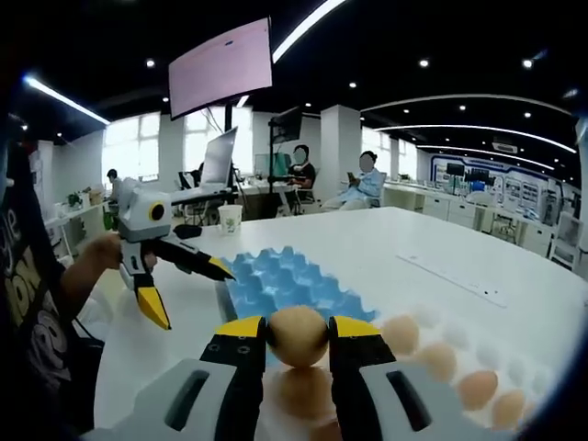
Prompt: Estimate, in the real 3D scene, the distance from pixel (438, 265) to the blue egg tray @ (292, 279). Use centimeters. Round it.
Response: approx. 34cm

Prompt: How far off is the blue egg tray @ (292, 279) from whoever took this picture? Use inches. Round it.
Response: approx. 11in

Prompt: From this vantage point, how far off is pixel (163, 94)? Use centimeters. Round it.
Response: approx. 249cm

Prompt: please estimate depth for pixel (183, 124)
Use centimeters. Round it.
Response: approx. 343cm

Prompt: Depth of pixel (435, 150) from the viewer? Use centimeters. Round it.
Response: approx. 527cm

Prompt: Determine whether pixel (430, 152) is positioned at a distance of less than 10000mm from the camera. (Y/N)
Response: Y

